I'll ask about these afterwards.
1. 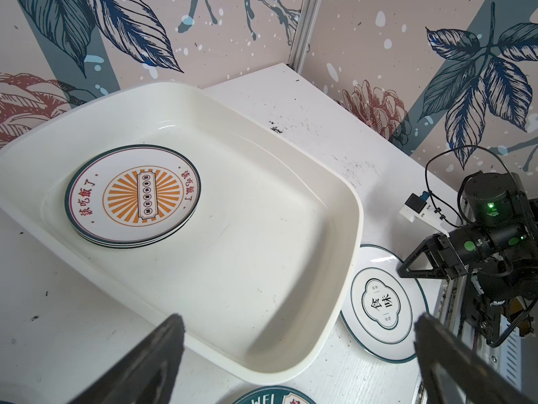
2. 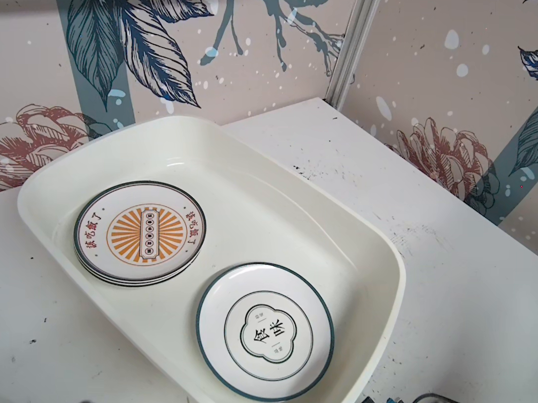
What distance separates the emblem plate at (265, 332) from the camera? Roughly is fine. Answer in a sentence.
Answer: The camera is 44 centimetres from the emblem plate at (265, 332).
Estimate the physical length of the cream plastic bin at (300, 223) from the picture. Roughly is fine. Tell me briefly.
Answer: Estimated 47 centimetres.
